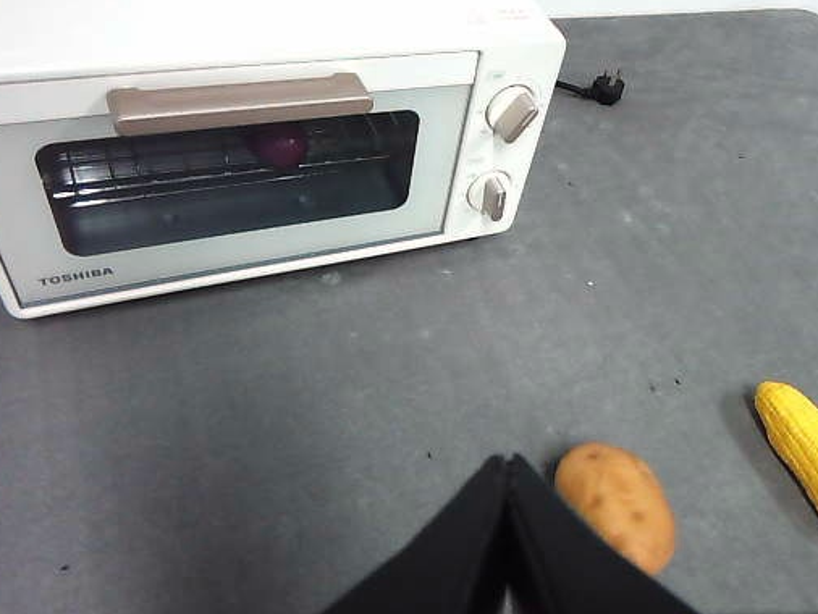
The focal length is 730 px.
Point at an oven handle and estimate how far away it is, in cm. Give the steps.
Location: (143, 112)
Opposite edges: (109, 113), (369, 95)
Apparent span = sqrt((369 - 109)^2 + (113 - 95)^2) = 261 px
Physical span: about 13.2 cm
Distance = focal length * physical span / apparent span = 730 * 13.2 / 261 = 36.9 cm
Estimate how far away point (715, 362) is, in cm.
61.4
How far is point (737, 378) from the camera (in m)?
0.609
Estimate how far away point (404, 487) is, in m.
0.486
